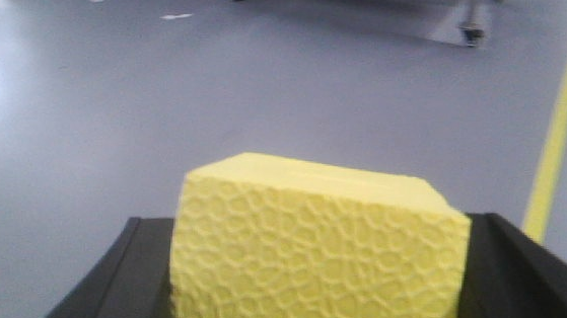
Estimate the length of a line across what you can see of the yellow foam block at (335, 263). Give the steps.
Physical span ≈ 5.5 cm
Opposite edges: (170, 263), (464, 263)
Span in pixels = 464 − 170 = 294 px
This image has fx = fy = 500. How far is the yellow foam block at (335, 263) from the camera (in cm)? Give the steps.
Distance = focal length × physical span ÷ span in pixels = 500 × 5.5 ÷ 294 = 9.4 cm
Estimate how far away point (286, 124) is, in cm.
190.0
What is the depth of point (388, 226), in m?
0.092
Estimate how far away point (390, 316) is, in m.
0.095
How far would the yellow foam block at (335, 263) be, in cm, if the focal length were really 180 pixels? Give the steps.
Distance = focal length × physical span ÷ span in pixels = 180 × 5.5 ÷ 294 = 3.4 cm
